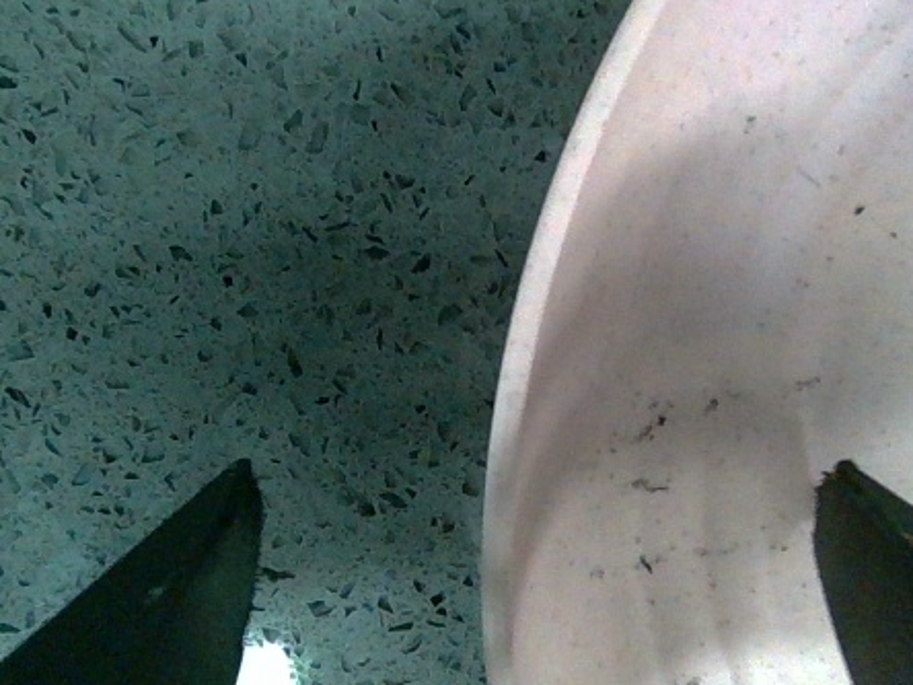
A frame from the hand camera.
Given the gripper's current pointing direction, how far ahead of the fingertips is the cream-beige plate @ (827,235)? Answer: ~18 millimeters
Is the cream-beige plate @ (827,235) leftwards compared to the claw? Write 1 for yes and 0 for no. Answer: 0
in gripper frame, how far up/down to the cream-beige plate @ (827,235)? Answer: 27 millimeters up
